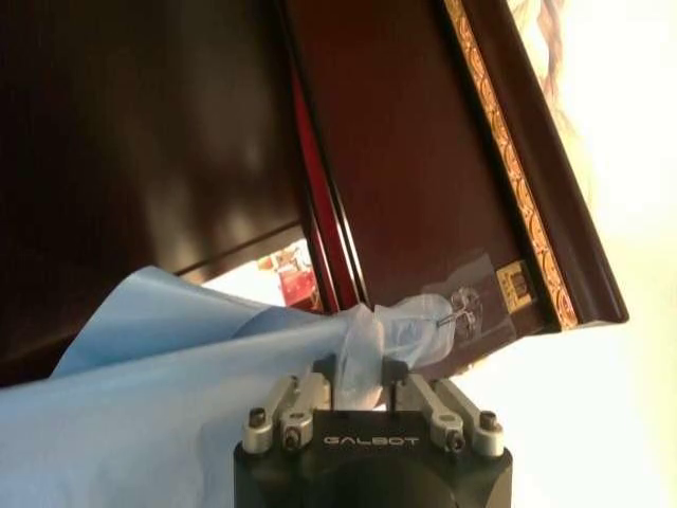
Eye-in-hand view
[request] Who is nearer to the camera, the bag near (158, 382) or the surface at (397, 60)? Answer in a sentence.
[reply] Between the bag near (158, 382) and the surface at (397, 60), the one closer to the camera is the bag near (158, 382).
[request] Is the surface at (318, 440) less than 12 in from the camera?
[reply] yes
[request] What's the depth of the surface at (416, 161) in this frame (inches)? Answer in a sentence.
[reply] From where the picture was taken, the surface at (416, 161) is about 12.7 in away.
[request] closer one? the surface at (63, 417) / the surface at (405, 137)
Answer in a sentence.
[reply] Of the surface at (405, 137) and the surface at (63, 417), the one nearer the lens is the surface at (63, 417).
